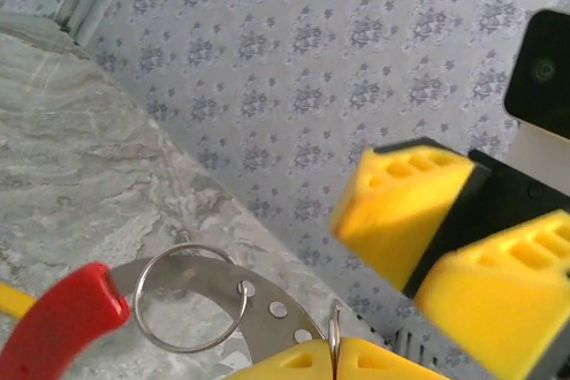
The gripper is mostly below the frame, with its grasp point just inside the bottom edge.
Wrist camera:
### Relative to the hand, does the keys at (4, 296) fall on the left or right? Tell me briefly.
Left, no doubt.

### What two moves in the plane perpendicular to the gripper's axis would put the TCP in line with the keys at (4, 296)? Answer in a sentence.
The gripper should go 247 millimetres to the left and 141 millimetres down.

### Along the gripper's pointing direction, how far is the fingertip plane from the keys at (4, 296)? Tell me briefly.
Roughly 201 millimetres ahead of the tips.

